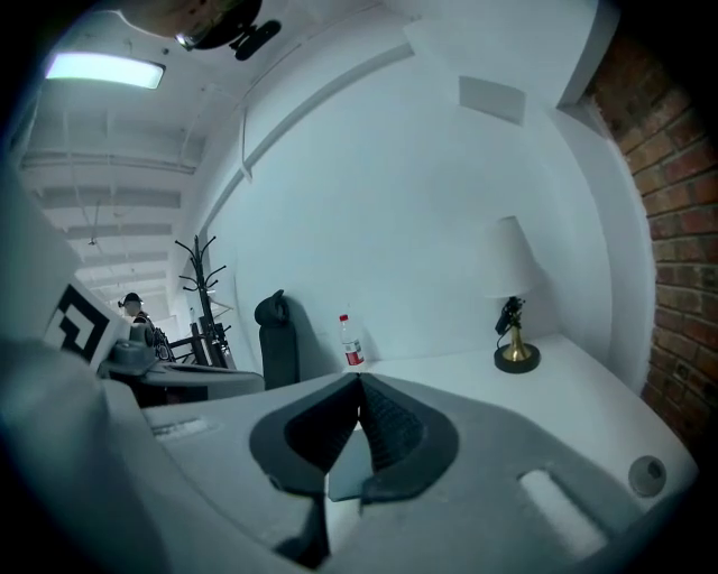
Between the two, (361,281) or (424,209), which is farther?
(361,281)

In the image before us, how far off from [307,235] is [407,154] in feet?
1.872

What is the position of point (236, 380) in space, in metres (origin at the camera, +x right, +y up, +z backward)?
(-0.096, -0.074, -0.105)

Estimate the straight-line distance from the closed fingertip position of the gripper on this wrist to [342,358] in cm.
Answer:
73.0

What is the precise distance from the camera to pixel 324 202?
0.733m

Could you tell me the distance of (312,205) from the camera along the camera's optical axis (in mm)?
770

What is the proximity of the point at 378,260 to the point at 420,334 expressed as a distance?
319mm

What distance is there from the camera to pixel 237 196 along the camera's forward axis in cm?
115.5

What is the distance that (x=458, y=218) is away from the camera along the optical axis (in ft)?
1.615

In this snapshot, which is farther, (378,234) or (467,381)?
(378,234)

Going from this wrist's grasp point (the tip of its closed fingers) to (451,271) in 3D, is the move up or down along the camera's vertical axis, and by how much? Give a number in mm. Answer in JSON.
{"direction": "up", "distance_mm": 101}

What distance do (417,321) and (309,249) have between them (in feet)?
1.944

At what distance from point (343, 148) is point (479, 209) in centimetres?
63.9

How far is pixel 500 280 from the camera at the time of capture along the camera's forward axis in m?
0.322

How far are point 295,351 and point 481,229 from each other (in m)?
0.757

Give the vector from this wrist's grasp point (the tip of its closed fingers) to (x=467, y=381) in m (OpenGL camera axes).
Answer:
(0.296, -0.204, -0.268)

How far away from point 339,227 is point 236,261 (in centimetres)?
105.2

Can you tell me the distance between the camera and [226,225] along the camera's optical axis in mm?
1283

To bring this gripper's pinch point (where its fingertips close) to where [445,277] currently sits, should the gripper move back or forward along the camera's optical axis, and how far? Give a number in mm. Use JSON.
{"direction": "forward", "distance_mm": 425}

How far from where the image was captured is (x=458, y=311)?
522mm

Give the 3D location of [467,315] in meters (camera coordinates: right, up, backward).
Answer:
(0.362, -0.099, -0.509)

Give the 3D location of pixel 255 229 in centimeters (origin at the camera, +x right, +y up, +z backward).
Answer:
(-71.9, 39.4, -102.9)

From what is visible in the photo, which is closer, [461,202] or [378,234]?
[461,202]

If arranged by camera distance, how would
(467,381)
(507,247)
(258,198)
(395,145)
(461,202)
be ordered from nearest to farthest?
(507,247), (467,381), (461,202), (395,145), (258,198)

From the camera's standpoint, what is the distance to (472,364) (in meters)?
0.435

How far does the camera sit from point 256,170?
1.003m

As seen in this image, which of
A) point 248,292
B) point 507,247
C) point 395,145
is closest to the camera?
point 507,247
